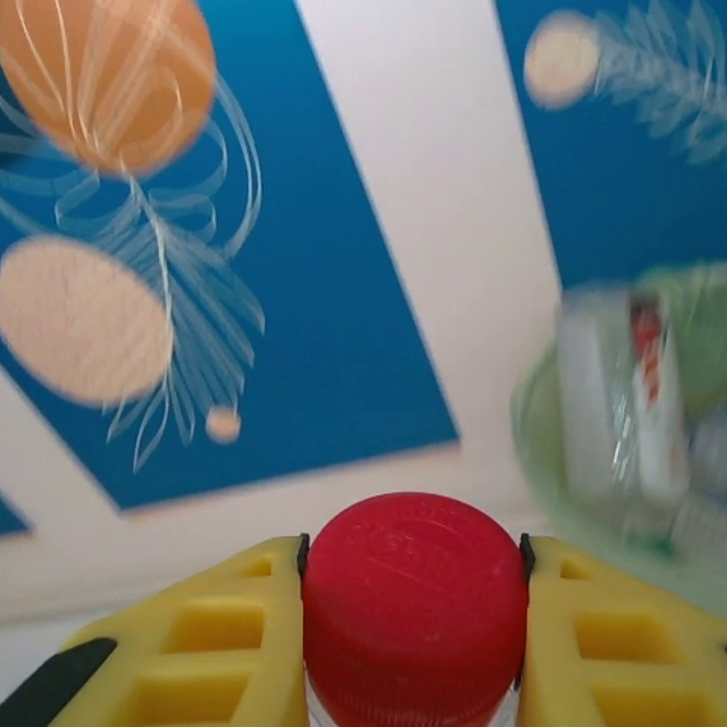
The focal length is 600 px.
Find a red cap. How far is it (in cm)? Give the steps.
Position in the image: (414, 576)
Edges: (305, 610), (526, 610)
Apparent size = 526 - 305 = 221 px
Physical size ≈ 2.7 cm
Depth = focal length * physical size / apparent size = 600 * 2.7 / 221 = 7.3 cm
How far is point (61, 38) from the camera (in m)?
0.417
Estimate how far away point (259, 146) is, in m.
0.446
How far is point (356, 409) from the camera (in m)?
0.575
